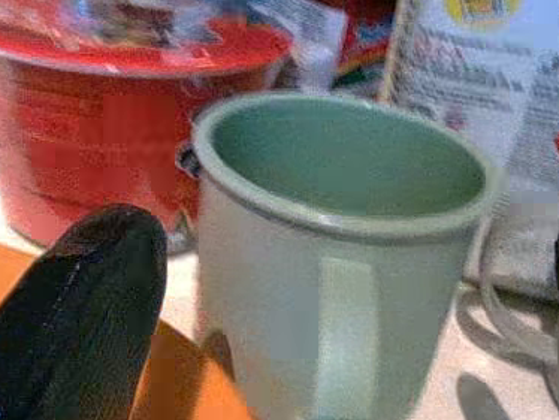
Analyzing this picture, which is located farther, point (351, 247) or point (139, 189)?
point (139, 189)

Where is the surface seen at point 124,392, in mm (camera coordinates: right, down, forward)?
(-21, 25, 86)

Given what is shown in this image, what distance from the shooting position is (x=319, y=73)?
268 millimetres

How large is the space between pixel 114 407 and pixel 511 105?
0.171 metres

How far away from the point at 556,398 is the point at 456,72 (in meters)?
0.115

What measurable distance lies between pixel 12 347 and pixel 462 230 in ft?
0.334

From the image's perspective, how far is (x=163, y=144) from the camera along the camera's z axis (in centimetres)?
20.9

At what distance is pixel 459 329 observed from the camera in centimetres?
22.7

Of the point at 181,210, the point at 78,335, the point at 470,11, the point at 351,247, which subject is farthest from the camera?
the point at 181,210

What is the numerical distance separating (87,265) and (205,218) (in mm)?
87

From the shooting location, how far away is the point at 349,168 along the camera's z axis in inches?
8.04

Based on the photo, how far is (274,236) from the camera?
140mm

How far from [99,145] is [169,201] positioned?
0.033 metres

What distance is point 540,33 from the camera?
0.620 feet

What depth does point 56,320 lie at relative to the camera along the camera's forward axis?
0.220 feet

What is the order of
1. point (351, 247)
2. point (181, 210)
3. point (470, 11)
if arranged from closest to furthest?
point (351, 247)
point (470, 11)
point (181, 210)

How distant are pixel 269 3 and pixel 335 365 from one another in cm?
20.2

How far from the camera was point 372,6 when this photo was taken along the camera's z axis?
256mm

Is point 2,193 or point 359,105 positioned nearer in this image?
point 359,105

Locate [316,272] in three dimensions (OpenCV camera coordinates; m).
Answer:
(0.009, 0.014, 0.137)

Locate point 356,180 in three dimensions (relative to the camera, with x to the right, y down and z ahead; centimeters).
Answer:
(2.6, -1.0, 20.4)

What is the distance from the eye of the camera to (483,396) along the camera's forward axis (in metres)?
0.199

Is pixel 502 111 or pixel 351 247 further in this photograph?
pixel 502 111
